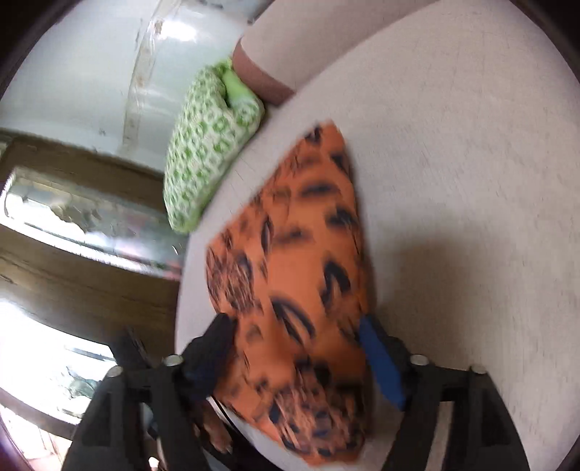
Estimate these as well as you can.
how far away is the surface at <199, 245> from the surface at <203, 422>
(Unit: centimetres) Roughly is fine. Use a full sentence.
The actual distance between the surface at <203, 422> and the surface at <199, 245> is close to 50 centimetres.

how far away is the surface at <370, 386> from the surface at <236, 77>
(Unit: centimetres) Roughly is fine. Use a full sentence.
The actual distance between the surface at <236, 77> and the surface at <370, 386> is close to 73 centimetres.

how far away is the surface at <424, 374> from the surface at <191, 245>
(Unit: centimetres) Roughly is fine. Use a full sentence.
The actual distance between the surface at <191, 245> and the surface at <424, 374> is close to 79 centimetres.

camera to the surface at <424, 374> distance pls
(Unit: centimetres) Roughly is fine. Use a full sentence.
In camera coordinates, the surface at <424, 374> has a depth of 6 centimetres.

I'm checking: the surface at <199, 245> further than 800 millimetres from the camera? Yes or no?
no

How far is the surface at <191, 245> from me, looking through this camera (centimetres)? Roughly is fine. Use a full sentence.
From the lens, the surface at <191, 245> is about 73 centimetres away.

